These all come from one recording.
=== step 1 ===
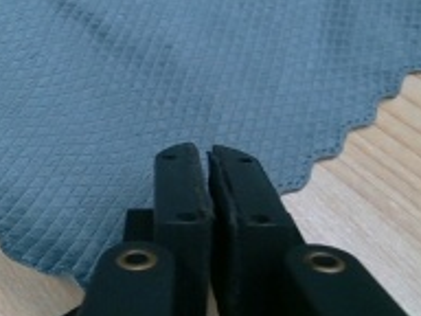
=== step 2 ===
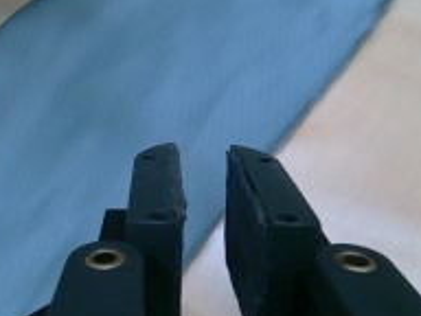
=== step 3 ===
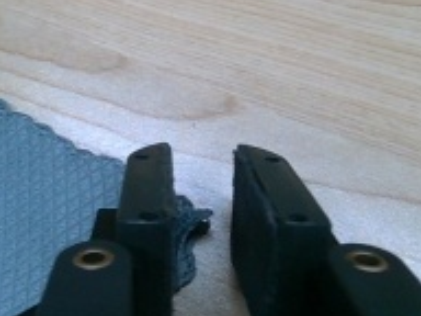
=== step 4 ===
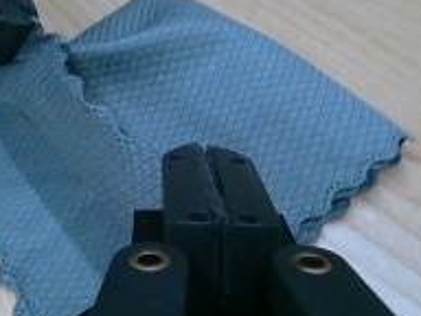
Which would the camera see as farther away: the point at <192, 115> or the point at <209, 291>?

the point at <192, 115>

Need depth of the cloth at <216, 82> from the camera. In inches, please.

6.5 in

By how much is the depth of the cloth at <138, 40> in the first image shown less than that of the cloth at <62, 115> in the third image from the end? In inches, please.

1.5 in

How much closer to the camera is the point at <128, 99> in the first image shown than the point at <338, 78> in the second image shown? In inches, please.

2.4 in

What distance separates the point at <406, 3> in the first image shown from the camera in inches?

6.1 in

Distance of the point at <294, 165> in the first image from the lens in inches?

4.9 in

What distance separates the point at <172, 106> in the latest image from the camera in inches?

6.4 in

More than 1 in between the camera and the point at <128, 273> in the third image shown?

yes

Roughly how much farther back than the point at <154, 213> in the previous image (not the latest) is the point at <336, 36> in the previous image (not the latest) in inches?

2.7 in

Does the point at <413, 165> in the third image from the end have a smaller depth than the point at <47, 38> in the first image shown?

no

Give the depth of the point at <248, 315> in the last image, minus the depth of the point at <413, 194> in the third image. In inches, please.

-1.6 in

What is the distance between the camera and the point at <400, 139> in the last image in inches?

6.5 in

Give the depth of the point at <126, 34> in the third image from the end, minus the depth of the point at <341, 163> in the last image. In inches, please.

1.8 in

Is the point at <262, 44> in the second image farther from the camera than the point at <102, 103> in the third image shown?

yes

